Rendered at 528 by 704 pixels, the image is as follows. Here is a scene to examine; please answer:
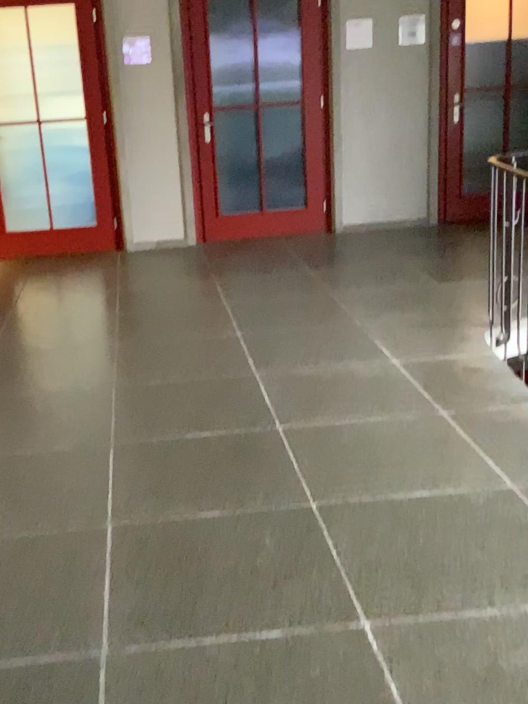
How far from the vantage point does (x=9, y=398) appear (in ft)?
13.5

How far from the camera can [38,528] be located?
294 centimetres

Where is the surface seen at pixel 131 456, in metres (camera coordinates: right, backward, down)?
(-0.52, -3.45, 0.41)

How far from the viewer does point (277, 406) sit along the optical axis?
12.8 ft

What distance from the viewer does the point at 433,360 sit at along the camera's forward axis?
4.42 m

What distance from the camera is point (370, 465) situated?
10.9 ft

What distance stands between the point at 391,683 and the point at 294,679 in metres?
0.23

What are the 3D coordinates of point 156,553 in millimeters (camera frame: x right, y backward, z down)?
(-334, -2772, 623)

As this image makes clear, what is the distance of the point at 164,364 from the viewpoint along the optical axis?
4477mm

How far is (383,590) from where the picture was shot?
8.35 feet

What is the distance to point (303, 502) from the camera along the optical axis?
10.1 ft

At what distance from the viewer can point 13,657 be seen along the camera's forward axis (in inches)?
90.2

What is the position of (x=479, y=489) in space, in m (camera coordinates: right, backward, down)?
(0.74, -3.12, 0.47)
